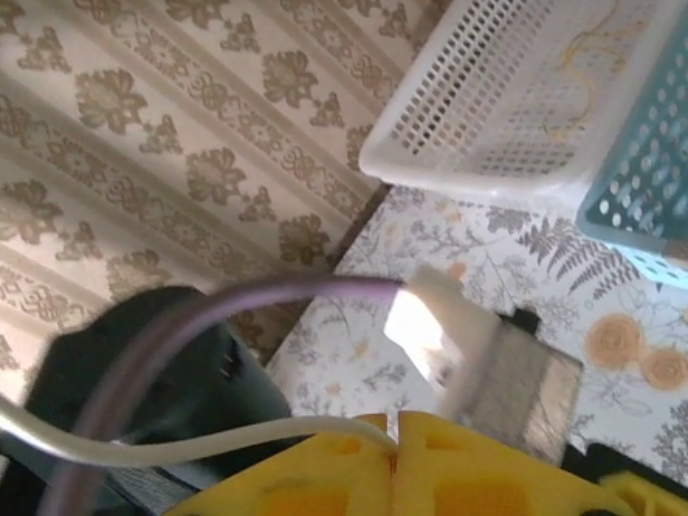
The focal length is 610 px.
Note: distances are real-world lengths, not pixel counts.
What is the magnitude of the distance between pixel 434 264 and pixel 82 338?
0.41 metres

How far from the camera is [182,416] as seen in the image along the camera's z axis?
0.17 m

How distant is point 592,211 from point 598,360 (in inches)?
4.12

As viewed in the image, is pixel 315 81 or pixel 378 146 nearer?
pixel 378 146

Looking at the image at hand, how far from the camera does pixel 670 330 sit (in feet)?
1.22

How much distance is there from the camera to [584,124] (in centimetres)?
51.1

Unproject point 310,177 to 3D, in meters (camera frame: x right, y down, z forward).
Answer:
(-0.040, -0.099, 0.740)

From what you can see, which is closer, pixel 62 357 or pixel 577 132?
pixel 62 357

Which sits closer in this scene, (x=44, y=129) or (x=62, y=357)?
(x=62, y=357)

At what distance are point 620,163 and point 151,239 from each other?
1.632ft

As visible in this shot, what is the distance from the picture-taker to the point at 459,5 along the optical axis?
0.59 meters

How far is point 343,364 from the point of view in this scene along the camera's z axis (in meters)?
0.60

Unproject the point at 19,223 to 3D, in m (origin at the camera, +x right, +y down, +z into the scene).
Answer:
(-0.323, -0.035, 0.622)

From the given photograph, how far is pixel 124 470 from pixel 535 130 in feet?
1.60

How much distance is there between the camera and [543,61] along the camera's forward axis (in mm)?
600

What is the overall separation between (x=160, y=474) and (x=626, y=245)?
0.27 metres

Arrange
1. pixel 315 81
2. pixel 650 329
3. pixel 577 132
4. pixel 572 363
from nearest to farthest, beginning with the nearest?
pixel 572 363
pixel 650 329
pixel 577 132
pixel 315 81

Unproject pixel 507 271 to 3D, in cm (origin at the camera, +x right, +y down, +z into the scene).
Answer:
(13.7, 1.2, 50.1)

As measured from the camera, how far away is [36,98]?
23.40 inches

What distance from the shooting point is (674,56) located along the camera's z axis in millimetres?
378

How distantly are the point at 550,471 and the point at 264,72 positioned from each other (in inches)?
26.00

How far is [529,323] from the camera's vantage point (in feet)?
0.53

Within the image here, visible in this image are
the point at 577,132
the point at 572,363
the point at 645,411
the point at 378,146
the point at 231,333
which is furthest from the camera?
the point at 378,146
